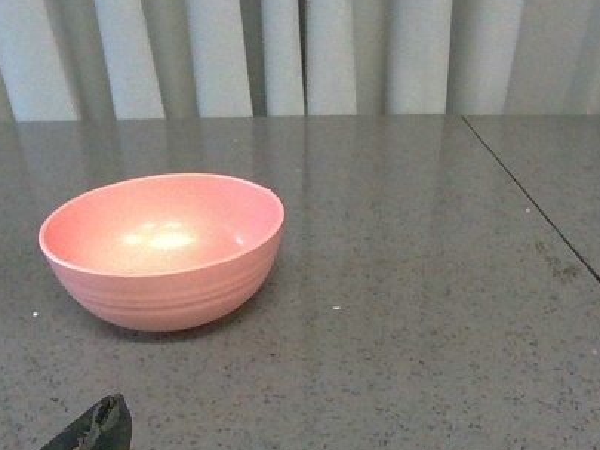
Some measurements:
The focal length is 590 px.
Q1. Tell me by how much the bowl located at (163, 250) is farther from the camera than the spot at pixel (188, 290).
A1. 106 millimetres.

Q2. Tell me by how much the spot at pixel (313, 59) is farther from the camera than the spot at pixel (25, 434).
A2. 463 millimetres.

Q3. Tell me by how much the spot at pixel (575, 27) is farther from the camera than the spot at pixel (65, 395).
A3. 447 millimetres.

Q4. Compute the depth of the spot at pixel (291, 105) in camera coordinates.
A4. 738 millimetres.

Q5. Compute the depth of the spot at pixel (174, 344) in camera coordinates.
A5. 314 millimetres.

Q6. Checking: how far is the bowl located at (163, 250) from the spot at pixel (291, 105)?
A6. 391 millimetres.

